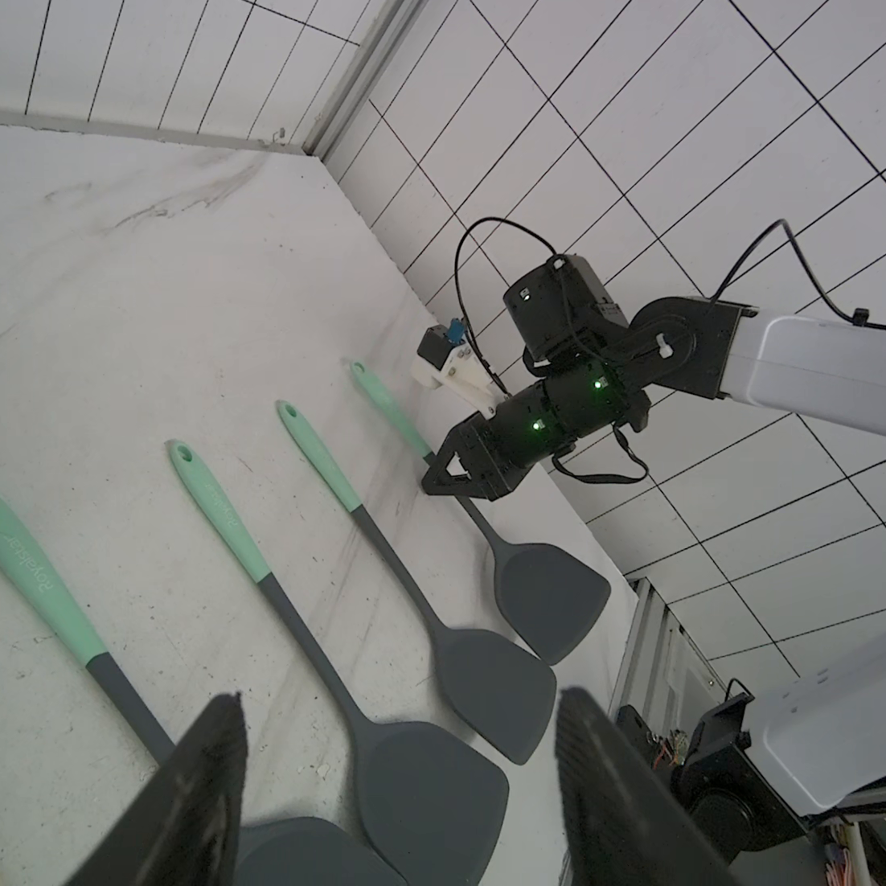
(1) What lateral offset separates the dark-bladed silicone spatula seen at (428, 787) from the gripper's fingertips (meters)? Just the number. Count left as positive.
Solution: -0.022
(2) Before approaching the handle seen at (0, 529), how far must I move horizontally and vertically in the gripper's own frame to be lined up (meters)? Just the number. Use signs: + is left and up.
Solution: [0.205, -0.092]
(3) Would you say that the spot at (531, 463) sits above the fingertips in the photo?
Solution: yes
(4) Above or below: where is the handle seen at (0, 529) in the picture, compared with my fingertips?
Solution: above
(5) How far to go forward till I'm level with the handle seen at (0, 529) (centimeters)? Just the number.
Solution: 16.1
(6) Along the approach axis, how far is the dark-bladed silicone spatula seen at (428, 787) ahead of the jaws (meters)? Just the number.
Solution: 0.147
